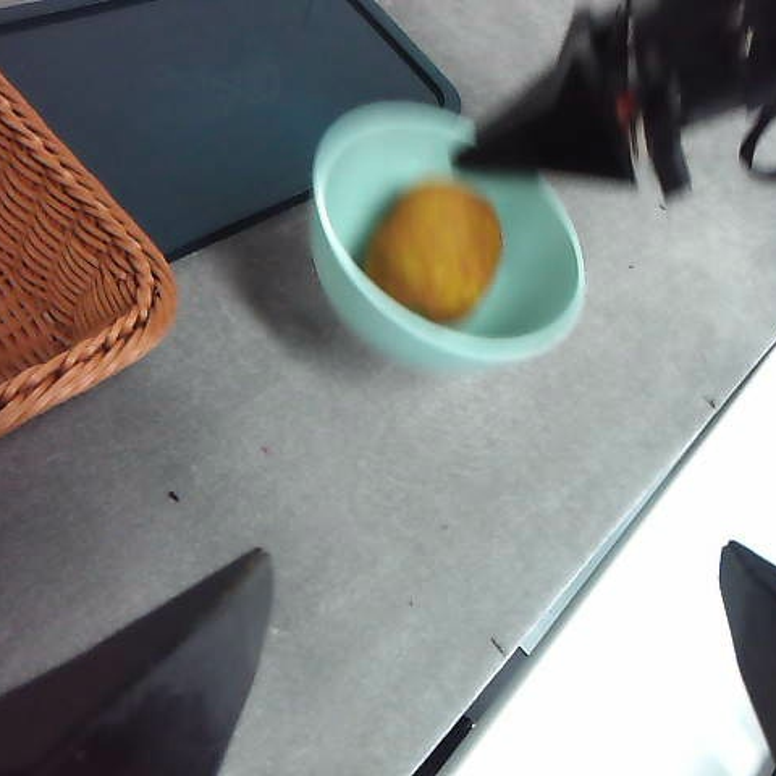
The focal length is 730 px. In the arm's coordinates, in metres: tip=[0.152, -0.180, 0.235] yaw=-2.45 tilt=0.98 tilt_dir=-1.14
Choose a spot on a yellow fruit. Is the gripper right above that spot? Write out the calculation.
Yellow fruit: at (434, 249)
Where the gripper would land: (306, 742)
Gap right in the picture ≈ 0.019 m
Gap up in the picture ≈ 0.197 m
Picture right, in the arm's axes = (cos(yaw), sin(yaw)) = (cos(-2.45), sin(-2.45)) = (-0.770, -0.638)
Picture up, in the arm's axes = (-sin(yaw), cos(yaw)) = (0.638, -0.770)
Move = gap right × picture right + gap up × picture up = 0.019 × (-0.770, -0.638) + 0.197 × (0.638, -0.770) = (0.111, -0.164) m
Target = tip + move = (0.152, -0.180) + (0.111, -0.164) = (0.263, -0.344) m
Length of the move = √(0.111² + (-0.164)²) = 0.198 m
Lined up (within 0.02 m)? 0.198 ≥ 0.02, so no
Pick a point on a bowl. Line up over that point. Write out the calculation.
Bowl: at (383, 146)
Where the gripper would land: (306, 742)
Gap right in the picture ≈ -0.011 m, ignoring height (the point only appears right of the landing spot because of the viewpoint)
Gap up in the picture ≈ 0.239 m
Picture right, in the arm's axes = (cos(yaw), sin(yaw)) = (cos(-2.45), sin(-2.45)) = (-0.770, -0.638)
Picture up, in the arm's axes = (-sin(yaw), cos(yaw)) = (0.638, -0.770)
Move = gap right × picture right + gap up × picture up = -0.011 × (-0.770, -0.638) + 0.239 × (0.638, -0.770) = (0.161, -0.177) m
Target = tip + move = (0.152, -0.180) + (0.161, -0.177) = (0.313, -0.357) m
Length of the move = √(0.161² + (-0.177)²) = 0.239 m
Lined up to begin with (within 0.02 m)? 0.239 ≥ 0.02, so no
